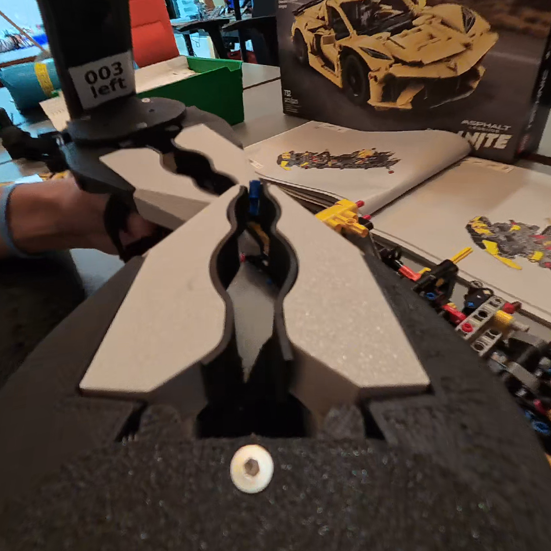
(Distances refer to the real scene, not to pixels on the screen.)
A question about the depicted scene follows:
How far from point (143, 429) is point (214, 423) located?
0.544 feet

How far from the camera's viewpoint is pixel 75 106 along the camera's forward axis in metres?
0.204

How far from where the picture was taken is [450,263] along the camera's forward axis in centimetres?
23.1

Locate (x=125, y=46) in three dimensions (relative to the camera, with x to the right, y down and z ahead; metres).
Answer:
(-0.090, -0.139, 0.190)

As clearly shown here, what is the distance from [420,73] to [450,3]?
7.5cm

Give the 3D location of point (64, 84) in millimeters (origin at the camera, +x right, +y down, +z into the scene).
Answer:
(-127, -116, 191)

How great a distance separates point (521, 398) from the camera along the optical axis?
0.183m

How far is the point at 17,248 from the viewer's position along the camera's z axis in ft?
0.925

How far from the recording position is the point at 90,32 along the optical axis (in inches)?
6.75

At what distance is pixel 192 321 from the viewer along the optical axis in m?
0.078

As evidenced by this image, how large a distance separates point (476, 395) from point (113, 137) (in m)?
0.194

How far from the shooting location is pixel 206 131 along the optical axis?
19.5 centimetres

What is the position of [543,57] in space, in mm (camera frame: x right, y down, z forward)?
(250, -207, 315)

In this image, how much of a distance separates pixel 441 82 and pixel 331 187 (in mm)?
187

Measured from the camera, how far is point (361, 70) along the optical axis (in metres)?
0.454

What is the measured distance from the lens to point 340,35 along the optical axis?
449 millimetres
